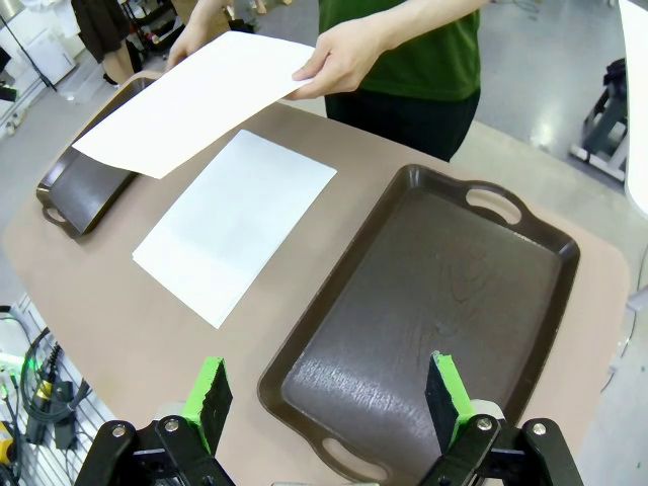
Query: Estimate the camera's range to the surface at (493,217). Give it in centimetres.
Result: around 46.9 centimetres
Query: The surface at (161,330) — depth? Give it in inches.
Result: around 18.9 inches
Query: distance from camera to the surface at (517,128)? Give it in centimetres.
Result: around 165.9 centimetres
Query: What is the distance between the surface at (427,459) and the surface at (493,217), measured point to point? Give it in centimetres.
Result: around 32.8 centimetres
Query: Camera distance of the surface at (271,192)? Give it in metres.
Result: around 0.552 metres
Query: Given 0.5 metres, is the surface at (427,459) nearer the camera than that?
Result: yes
